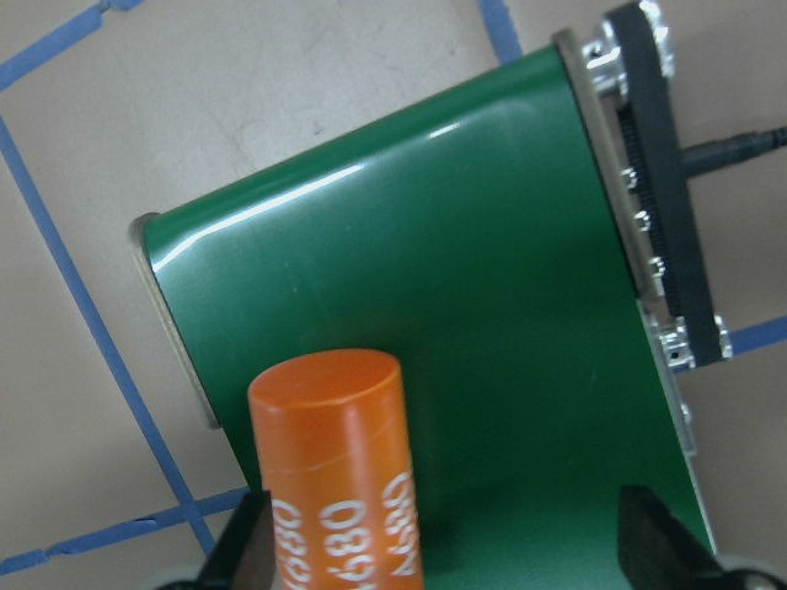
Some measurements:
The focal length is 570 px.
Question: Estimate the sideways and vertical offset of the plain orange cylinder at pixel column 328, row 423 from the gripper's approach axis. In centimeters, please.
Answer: Move the gripper 3.2 centimeters left and 2.1 centimeters up.

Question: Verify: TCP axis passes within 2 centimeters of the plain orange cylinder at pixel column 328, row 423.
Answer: no

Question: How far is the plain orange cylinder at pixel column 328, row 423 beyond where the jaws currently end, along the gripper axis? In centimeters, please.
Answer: About 0.5 centimeters, forward only.

